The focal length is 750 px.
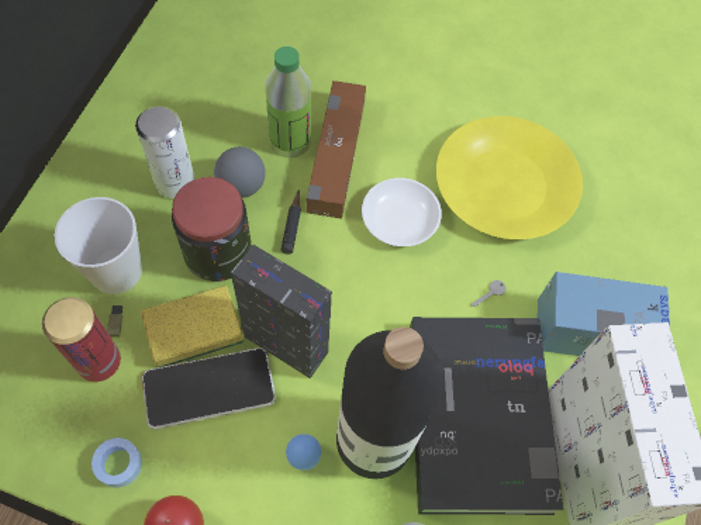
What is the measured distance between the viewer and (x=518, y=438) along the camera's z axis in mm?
844

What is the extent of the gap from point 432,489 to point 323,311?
23.2cm

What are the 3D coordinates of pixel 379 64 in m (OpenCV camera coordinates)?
(0.042, -0.293, 1.124)

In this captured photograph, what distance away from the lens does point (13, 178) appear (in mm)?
1019

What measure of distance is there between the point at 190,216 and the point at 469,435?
400 millimetres

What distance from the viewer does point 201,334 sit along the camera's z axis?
0.890 metres

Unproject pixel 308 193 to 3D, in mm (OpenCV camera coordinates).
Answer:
(-54, -89, 971)

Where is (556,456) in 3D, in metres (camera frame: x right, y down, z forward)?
(0.228, 0.215, 0.837)

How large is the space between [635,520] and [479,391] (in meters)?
0.217

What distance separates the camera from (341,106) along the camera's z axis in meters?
1.037

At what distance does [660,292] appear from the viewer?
883mm

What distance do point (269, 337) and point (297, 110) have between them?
29.4cm

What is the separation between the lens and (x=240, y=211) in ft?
2.833

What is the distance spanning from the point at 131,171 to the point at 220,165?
14.3cm

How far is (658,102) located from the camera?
1.115 meters

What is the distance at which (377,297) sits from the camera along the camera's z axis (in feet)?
3.120

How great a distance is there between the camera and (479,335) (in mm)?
898
